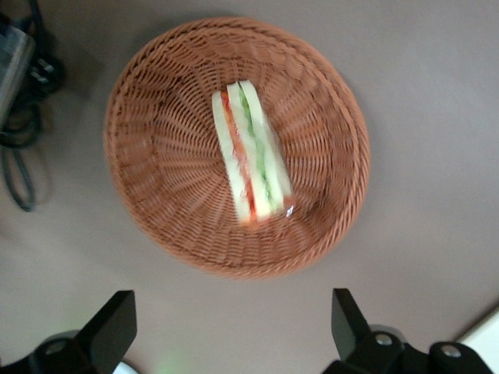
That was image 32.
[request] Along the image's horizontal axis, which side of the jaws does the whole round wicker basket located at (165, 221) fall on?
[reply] left
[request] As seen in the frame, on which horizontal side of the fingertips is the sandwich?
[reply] left
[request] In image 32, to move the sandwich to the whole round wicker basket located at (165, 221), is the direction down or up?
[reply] down
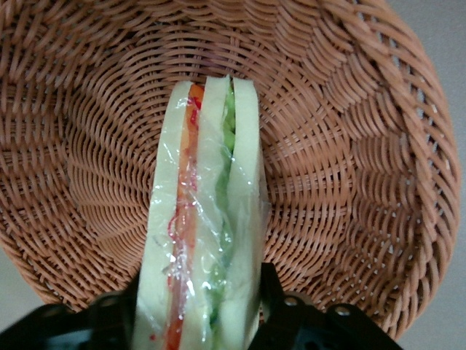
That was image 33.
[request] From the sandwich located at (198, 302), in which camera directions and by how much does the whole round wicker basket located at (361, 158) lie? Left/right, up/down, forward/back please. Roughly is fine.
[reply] right by 87 mm; up by 60 mm; forward by 54 mm
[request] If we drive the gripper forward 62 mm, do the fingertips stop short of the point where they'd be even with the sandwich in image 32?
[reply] yes
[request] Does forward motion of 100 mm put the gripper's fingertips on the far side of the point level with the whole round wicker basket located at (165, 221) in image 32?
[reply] no
